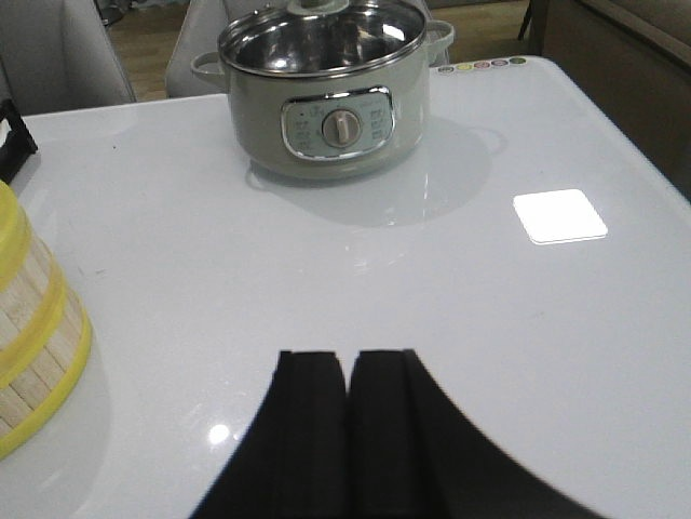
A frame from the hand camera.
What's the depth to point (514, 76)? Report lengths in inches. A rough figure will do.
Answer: approx. 31 in
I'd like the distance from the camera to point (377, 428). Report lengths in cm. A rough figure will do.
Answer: approx. 9 cm
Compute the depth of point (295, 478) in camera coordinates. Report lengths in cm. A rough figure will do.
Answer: approx. 8 cm
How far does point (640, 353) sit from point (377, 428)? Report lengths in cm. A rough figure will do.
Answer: approx. 40 cm
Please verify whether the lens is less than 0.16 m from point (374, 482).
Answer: yes
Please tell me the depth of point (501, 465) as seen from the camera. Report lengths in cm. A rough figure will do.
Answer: approx. 8 cm
